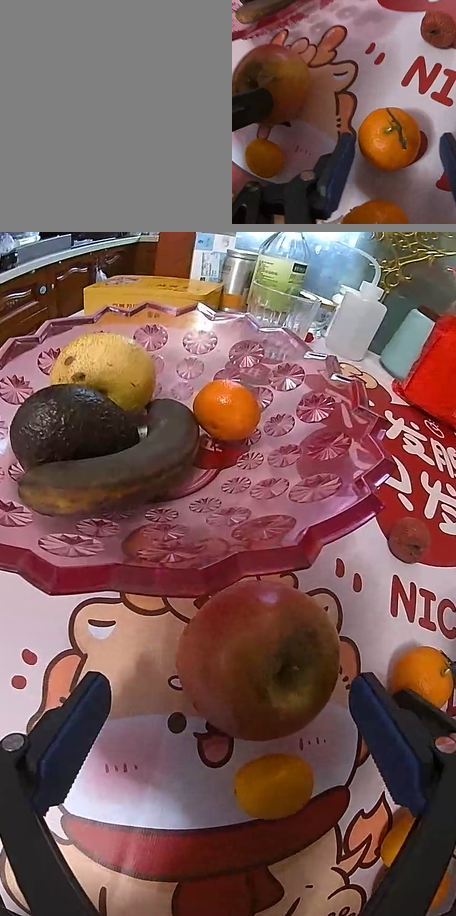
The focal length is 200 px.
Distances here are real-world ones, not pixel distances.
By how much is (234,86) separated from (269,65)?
0.126ft

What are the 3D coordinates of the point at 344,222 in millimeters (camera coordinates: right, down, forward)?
(-4, 65, 105)

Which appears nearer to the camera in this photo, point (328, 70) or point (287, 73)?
point (287, 73)

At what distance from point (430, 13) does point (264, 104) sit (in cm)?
14.3

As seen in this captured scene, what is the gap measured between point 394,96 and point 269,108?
93 millimetres

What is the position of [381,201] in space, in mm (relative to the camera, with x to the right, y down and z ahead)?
(19, 53, 109)

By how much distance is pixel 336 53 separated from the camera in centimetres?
18.3

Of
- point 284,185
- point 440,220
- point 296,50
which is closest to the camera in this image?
point 284,185

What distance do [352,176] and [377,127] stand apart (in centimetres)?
4.9

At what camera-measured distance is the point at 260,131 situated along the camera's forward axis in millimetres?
185

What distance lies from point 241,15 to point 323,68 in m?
0.14

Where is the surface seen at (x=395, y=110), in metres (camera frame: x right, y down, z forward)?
(0.031, 0.000, 0.116)

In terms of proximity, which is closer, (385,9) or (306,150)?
(306,150)

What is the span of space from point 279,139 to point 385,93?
10.1 centimetres

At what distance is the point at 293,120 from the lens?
0.17m

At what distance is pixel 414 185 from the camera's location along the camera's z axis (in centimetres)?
12.5

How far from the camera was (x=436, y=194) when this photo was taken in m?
0.12

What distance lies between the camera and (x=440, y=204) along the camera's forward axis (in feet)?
0.38

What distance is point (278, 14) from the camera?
127mm

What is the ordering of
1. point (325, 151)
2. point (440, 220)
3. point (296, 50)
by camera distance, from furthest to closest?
1. point (296, 50)
2. point (325, 151)
3. point (440, 220)

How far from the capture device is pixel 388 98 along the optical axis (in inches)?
5.95

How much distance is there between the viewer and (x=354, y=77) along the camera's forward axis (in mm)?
168

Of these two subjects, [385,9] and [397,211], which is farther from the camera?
[385,9]
